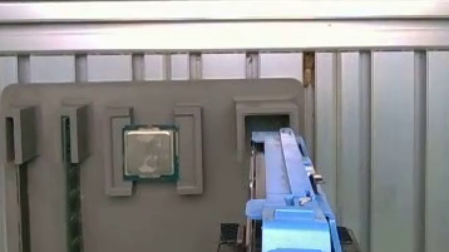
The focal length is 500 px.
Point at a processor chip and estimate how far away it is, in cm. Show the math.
Location: (151, 146)
Edges: (124, 153), (176, 153)
Size in pixels = 176 - 124 = 52 px
Physical size: about 3.4 cm
Distance from the camera = focal length * physical size / size in pixels = 500 * 3.4 / 52 = 32.7 cm
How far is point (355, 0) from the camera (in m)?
0.351
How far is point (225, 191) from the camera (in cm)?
34.0
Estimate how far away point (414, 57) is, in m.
0.355
